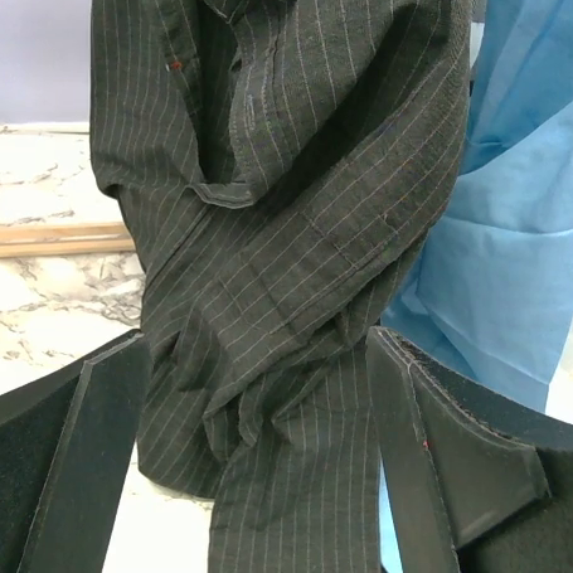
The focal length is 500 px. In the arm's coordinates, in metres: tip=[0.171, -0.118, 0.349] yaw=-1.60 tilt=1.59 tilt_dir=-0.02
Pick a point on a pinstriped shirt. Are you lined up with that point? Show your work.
Pinstriped shirt: at (281, 107)
Where the gripper would land if it went straight down: (232, 570)
Error right in the image: about 0.008 m
Error up in the image: about 0.138 m
Image right, in the arm's axes = (cos(yaw), sin(yaw)) = (cos(-1.60), sin(-1.60)) = (-0.029, -1.000)
Image up, in the arm's axes = (-sin(yaw), cos(yaw)) = (1.000, -0.029)
Move = error right * image right + error up * image up = 0.008 * (-0.029, -1.000) + 0.138 * (1.000, -0.029) = (0.138, -0.012) m
Goal = tip + move = (0.171, -0.118) + (0.138, -0.012) = (0.309, -0.130) m
Length of the move = sqrt(0.138^2 + (-0.012)^2) = 0.139 m
Lined up (within 0.02 m)? 0.139 >= 0.02, so no
